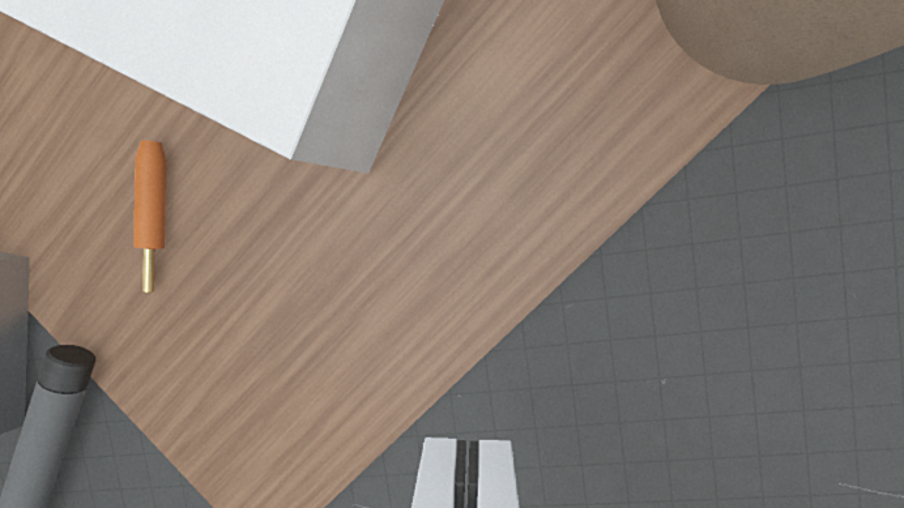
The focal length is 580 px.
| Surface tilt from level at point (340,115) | 90° |
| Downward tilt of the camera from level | 77° |
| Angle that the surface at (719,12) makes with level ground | 87° |
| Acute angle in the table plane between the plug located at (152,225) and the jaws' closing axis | 86° |
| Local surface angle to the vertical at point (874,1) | 0° |
